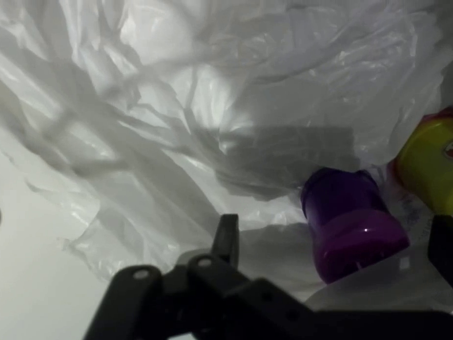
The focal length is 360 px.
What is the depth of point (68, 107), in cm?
17.3
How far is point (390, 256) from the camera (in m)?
0.158
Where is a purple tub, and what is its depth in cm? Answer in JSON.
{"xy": [351, 224], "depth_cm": 15.6}
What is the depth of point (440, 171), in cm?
16.4
